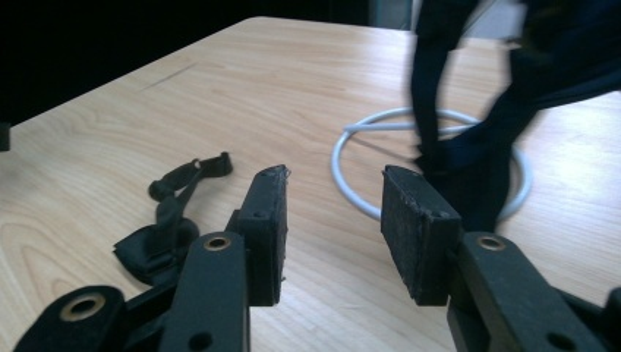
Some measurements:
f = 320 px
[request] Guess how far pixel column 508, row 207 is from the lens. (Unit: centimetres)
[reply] 19.2 cm
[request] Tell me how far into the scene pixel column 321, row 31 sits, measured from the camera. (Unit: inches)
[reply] 19.0 in
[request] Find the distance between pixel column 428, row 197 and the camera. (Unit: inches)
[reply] 3.2 in
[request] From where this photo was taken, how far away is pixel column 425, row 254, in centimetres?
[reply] 7.4 cm
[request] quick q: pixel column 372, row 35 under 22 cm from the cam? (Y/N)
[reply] N
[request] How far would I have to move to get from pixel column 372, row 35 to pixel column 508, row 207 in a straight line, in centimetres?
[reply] 33.3 cm
